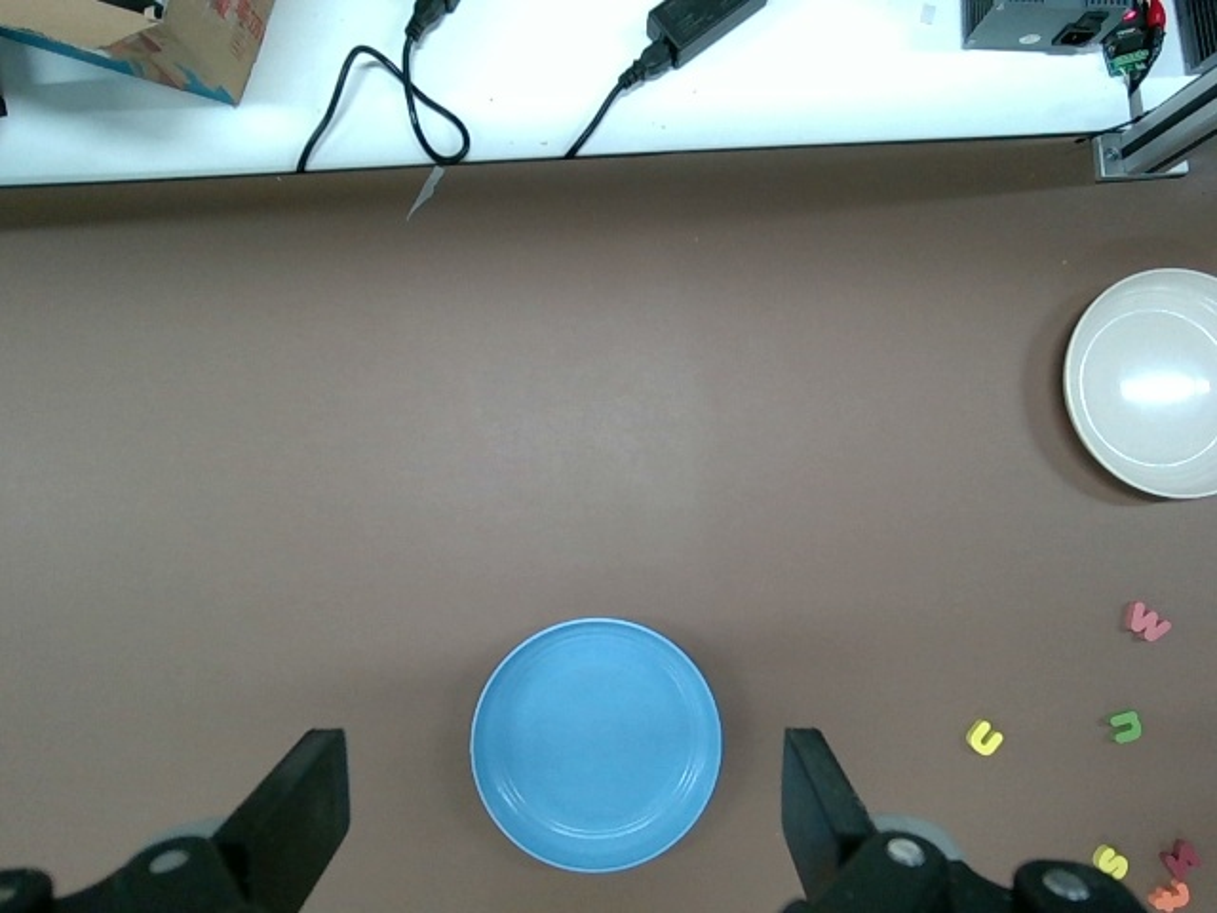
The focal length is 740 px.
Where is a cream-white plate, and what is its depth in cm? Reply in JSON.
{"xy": [1143, 347], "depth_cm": 64.2}
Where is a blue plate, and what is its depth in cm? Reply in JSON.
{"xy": [598, 731], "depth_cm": 60.0}
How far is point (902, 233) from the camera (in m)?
0.641
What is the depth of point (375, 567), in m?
0.604
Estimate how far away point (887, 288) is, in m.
0.637
